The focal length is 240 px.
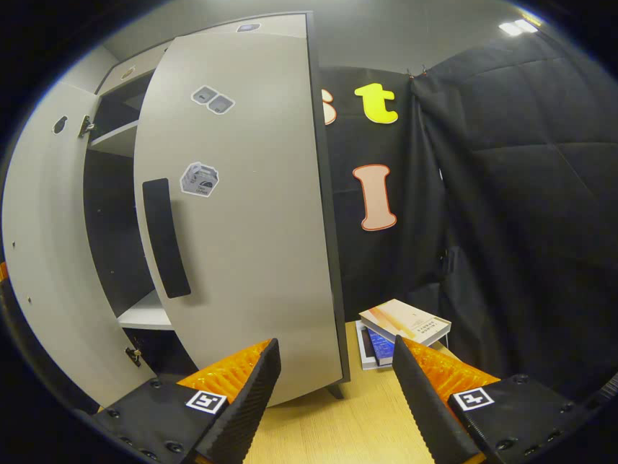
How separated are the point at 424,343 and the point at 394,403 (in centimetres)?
21.3

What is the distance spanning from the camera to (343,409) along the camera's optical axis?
388mm

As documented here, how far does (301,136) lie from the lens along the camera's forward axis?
288mm

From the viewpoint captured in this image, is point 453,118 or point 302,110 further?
point 453,118

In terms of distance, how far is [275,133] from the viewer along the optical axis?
0.907ft

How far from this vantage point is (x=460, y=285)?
0.80m

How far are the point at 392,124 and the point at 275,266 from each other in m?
0.92

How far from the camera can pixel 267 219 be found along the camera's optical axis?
0.28 meters

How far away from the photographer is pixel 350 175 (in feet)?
2.79

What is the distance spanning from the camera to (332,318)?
1.101 ft

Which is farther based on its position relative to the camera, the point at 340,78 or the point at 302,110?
the point at 340,78

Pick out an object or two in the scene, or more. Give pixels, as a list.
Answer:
- white shelf (143,316)

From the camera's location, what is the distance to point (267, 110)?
0.879 ft

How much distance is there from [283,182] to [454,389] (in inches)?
11.41

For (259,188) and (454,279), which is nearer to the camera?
(259,188)

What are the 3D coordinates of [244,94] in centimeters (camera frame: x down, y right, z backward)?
(-21.9, -9.7, -25.5)

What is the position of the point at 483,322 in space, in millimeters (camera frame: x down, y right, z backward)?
(425, 726, -672)

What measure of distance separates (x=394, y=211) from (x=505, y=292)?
23.48 inches
